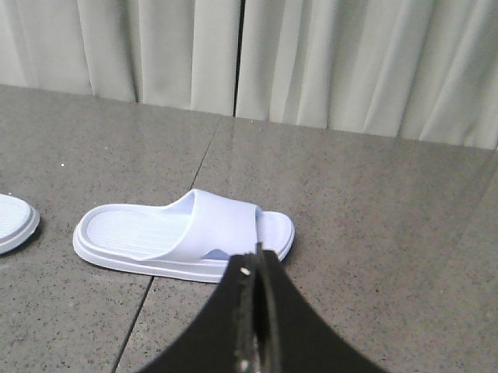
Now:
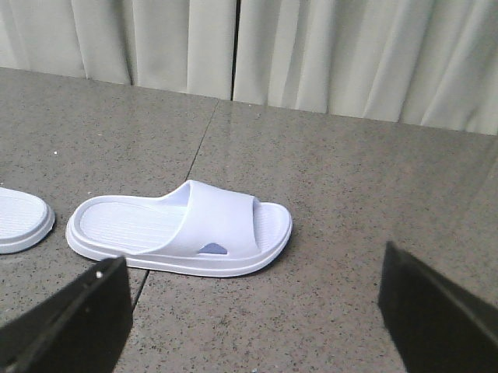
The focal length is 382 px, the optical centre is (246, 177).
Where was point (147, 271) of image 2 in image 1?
[152, 277]
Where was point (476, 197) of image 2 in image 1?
[476, 208]
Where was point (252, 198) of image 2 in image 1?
[255, 207]
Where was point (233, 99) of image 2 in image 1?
[236, 116]
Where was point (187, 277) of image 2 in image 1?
[191, 282]
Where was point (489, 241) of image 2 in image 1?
[490, 250]
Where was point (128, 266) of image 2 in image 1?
[133, 272]
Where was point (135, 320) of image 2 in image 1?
[140, 324]
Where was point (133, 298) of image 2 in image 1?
[138, 303]
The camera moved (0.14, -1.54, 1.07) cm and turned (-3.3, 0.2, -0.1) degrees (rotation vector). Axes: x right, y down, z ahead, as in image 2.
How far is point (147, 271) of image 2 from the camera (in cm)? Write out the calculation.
Same point in image 1: (152, 277)
Lens distortion: small
With the camera's turn undone = (152, 277) rotated by (3.3, -0.2, 0.1) degrees = (152, 254)
Disparity in y = 254 - 271 = -17 px
Pixels from centre = 254 - 177 = 77 px
Depth = (focal length × move down - pixels from centre × move ahead) / disparity = (382 × (-1.54) - 77 × 1.07) / (-17) = (-588.28 - 82.39) / (-17) = -670.67 / (-17) = 39.5 cm
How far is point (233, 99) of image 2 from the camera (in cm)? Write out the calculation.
Same point in image 1: (236, 116)
Lens distortion: small
With the camera's turn undone = (236, 116) rotated by (3.3, -0.2, 0.1) degrees = (235, 93)
Disparity in y = 93 - 99 = -6 px, too small to triangulate
Estimated depth ≈ 75.9 cm
